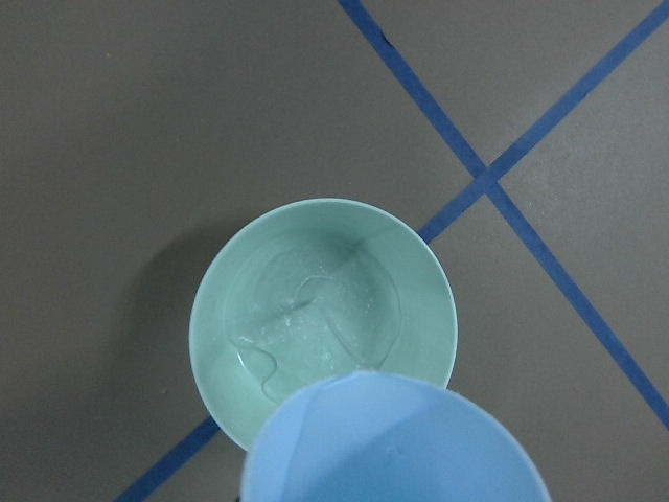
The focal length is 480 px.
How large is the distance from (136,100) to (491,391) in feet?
0.805

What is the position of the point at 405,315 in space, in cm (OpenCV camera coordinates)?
(3.6, 3.4, 25.0)

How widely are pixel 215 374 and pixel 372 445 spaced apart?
80mm

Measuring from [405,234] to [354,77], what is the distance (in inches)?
3.74

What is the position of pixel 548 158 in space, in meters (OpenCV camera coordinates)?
(0.124, -0.053, 0.281)

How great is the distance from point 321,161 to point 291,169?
17 mm

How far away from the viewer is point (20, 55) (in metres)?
0.229

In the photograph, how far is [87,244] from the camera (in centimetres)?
23.4

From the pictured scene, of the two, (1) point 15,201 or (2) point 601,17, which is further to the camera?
(2) point 601,17

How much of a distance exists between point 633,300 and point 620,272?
2.0cm

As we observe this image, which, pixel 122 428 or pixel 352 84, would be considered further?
pixel 352 84

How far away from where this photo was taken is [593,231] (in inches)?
11.28

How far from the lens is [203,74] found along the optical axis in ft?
0.803

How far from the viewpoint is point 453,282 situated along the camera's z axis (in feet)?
0.886

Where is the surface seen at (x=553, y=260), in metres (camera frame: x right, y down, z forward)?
(0.128, 0.007, 0.281)

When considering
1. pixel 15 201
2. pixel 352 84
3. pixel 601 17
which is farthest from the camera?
pixel 601 17

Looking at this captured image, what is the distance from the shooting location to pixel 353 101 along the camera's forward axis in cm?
26.0

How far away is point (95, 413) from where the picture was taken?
0.234 meters

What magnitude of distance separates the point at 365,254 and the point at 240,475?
0.129 m

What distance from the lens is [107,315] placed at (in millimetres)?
235

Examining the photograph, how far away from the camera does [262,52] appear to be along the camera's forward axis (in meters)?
0.251

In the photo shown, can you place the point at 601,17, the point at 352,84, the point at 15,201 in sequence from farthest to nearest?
the point at 601,17 → the point at 352,84 → the point at 15,201
